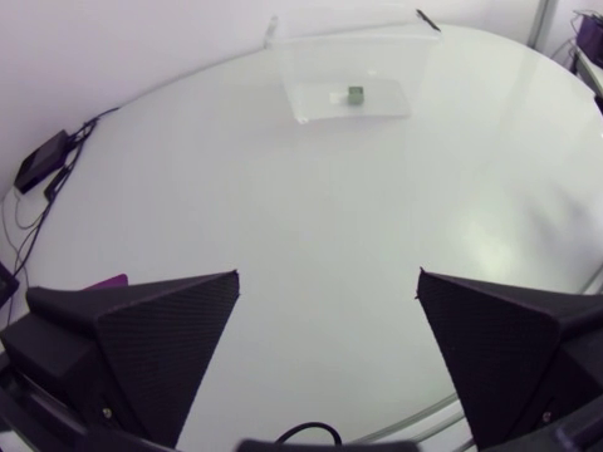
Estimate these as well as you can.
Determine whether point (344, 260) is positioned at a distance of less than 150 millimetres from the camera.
no
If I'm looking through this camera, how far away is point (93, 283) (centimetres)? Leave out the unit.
40.0
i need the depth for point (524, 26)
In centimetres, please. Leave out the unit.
79.3
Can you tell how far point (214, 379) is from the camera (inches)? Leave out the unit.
12.2
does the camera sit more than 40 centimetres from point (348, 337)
no
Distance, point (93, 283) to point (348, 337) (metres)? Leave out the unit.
0.432
